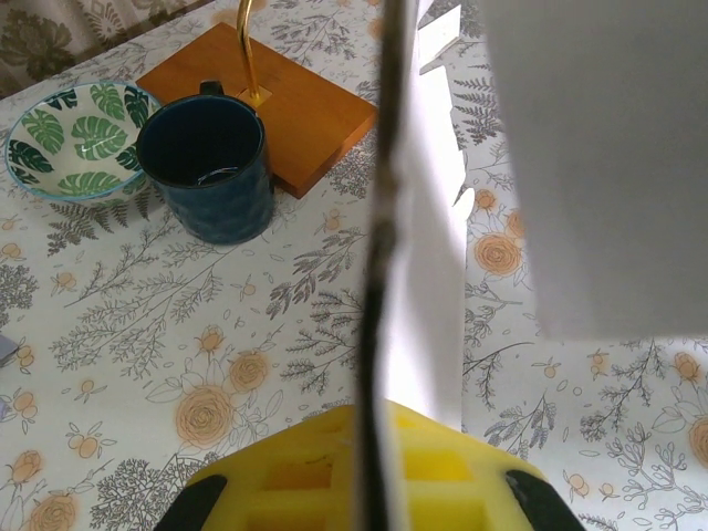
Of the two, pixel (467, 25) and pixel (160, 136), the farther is pixel (467, 25).
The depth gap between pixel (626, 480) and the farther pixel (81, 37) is 168 mm.
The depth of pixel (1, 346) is 316 mm.
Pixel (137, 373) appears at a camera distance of 312 mm.
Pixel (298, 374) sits 315 mm from the camera.
